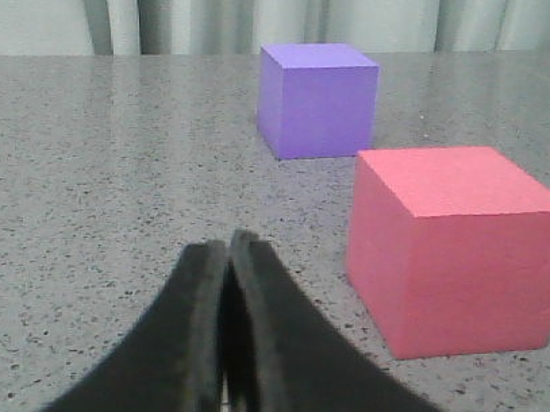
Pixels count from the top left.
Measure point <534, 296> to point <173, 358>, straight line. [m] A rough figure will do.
It's about 0.20 metres.

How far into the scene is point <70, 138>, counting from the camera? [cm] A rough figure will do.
Roughly 43 centimetres.

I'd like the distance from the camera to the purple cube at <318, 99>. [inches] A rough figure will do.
16 inches or so.

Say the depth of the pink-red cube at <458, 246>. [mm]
The pink-red cube at <458, 246> sits about 237 millimetres away.

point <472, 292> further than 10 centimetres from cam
Yes

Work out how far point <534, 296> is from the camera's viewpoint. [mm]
Looks like 254 millimetres.

